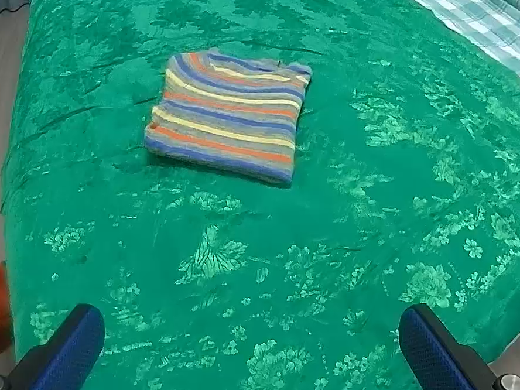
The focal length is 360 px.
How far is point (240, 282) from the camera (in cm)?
35.7
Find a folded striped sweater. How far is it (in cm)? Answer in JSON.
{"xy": [230, 115], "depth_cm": 48.9}
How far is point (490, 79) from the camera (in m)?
0.764
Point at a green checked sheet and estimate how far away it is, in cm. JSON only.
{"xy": [508, 19], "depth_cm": 102.7}
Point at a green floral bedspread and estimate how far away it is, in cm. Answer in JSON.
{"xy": [303, 270], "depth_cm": 37.0}
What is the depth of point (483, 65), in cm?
81.9
